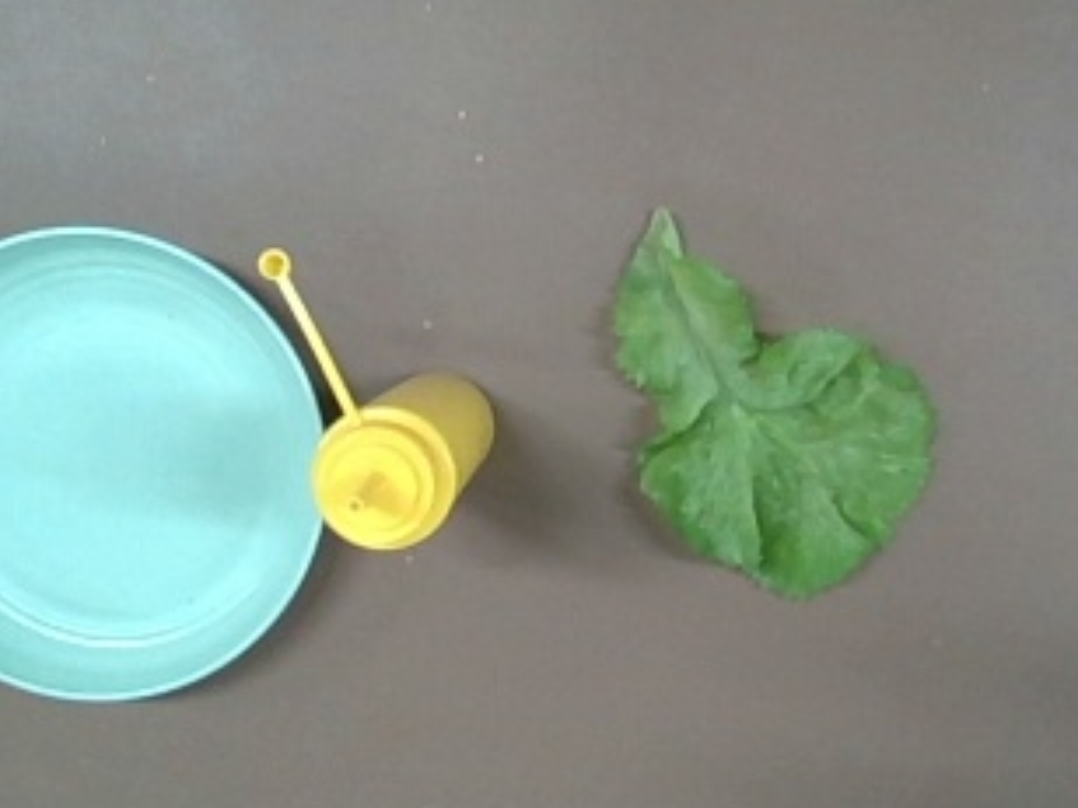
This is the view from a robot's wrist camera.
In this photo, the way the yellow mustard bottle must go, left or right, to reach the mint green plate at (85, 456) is left.
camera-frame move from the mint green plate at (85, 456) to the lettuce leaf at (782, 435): 11.6 in right, 0.4 in up and 0.3 in back
